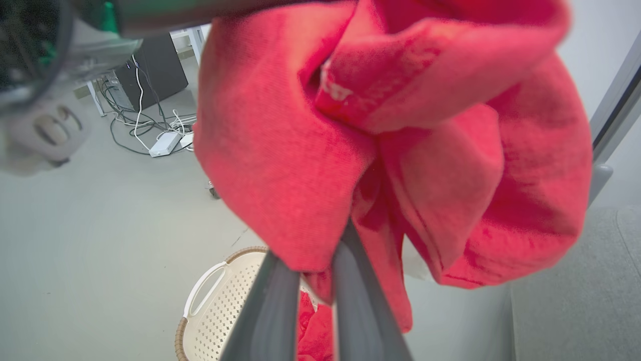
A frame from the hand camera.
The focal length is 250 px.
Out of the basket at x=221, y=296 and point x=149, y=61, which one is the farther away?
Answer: Point x=149, y=61.
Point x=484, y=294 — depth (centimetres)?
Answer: 53.8 centimetres.
